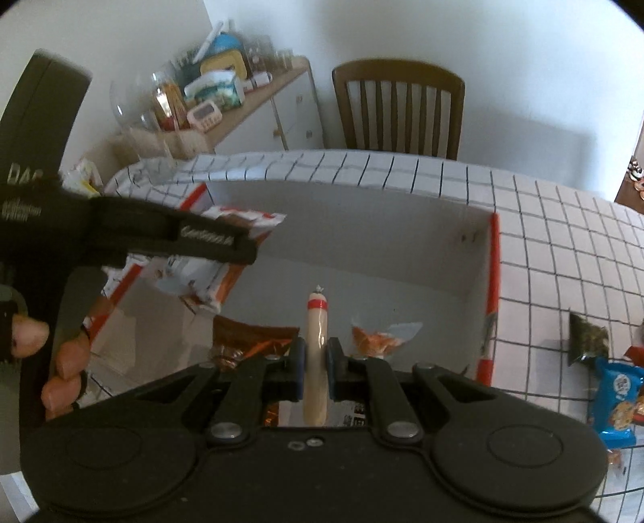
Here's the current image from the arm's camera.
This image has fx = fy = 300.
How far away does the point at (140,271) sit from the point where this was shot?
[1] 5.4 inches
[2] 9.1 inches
[2]
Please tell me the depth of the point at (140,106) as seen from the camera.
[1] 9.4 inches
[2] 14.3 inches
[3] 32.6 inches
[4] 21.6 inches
[4]
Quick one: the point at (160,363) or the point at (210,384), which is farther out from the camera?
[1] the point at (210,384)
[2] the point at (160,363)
[2]
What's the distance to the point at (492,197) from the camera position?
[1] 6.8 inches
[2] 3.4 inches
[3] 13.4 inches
[3]
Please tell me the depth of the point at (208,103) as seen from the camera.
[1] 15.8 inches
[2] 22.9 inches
[2]
